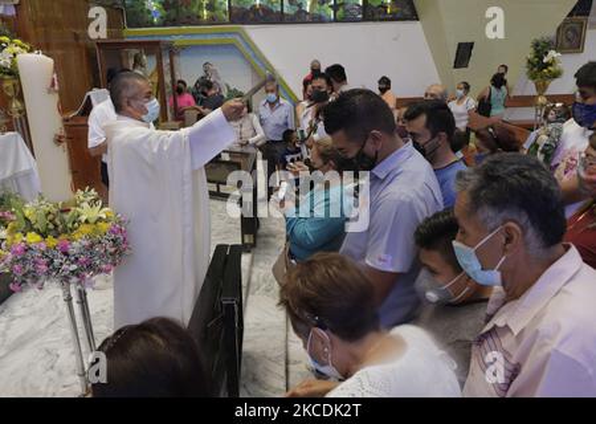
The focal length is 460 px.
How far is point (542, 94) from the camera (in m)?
6.322
